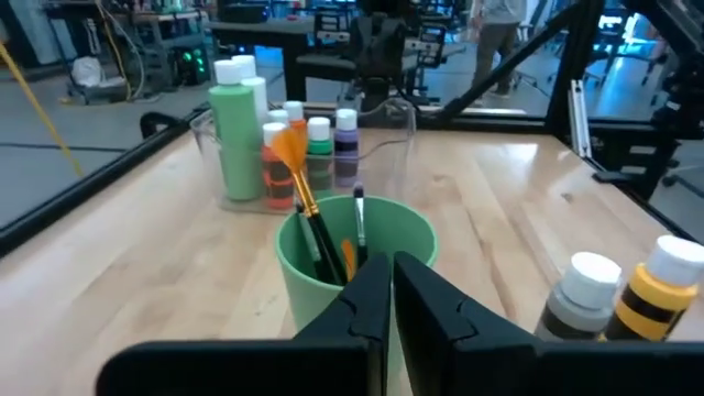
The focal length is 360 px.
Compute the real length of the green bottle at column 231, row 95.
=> 16.2 cm.
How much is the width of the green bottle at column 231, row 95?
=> 4.8 cm.
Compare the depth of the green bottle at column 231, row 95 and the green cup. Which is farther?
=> The green bottle.
